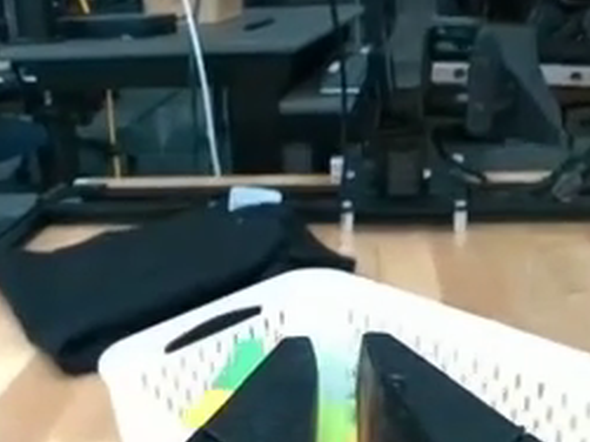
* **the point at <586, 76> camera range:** 40.7 cm
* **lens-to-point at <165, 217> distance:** 77.1 cm
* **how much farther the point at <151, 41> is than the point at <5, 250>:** 46.6 cm
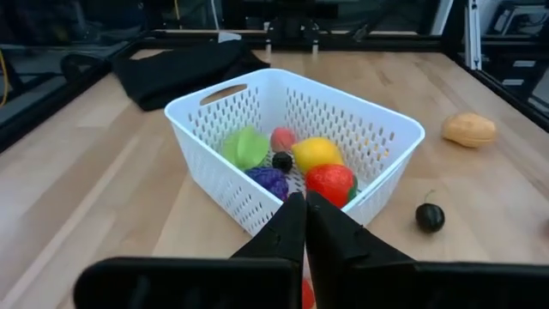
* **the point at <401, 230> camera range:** 24.6 cm
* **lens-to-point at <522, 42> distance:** 61.8 cm
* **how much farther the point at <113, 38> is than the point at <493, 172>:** 252.8 cm
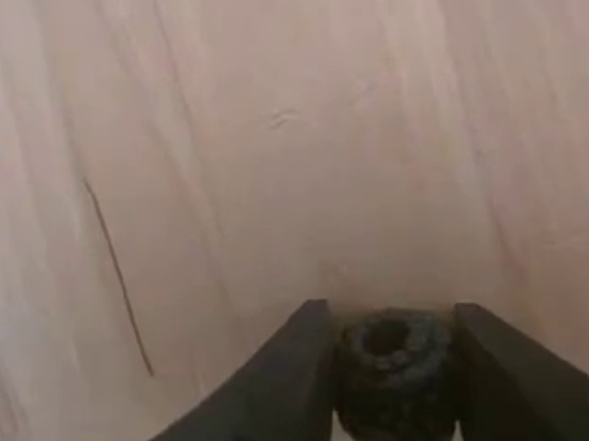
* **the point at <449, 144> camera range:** 9.8 cm
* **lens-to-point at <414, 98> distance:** 9.8 cm
